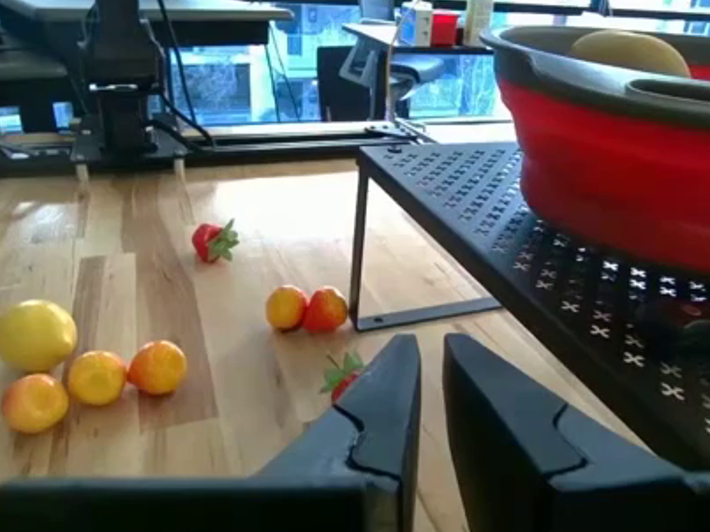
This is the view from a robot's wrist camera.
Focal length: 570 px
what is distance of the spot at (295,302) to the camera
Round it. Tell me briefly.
The camera sees the spot at (295,302) at a depth of 41 cm.
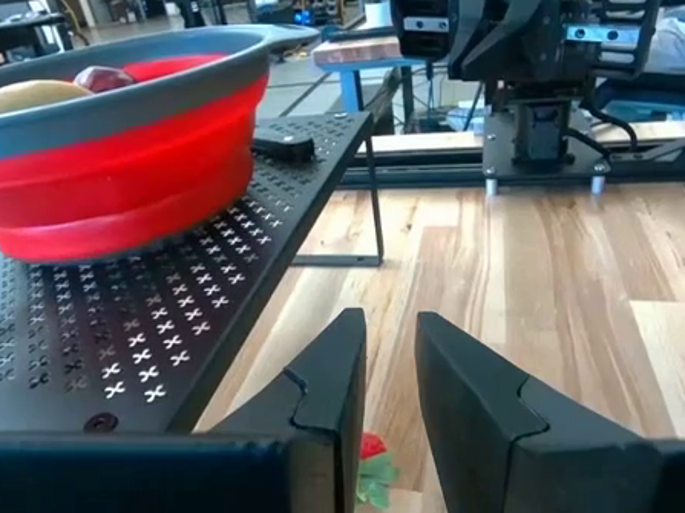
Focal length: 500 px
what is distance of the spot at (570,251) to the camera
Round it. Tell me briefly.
The camera sees the spot at (570,251) at a depth of 43 cm.
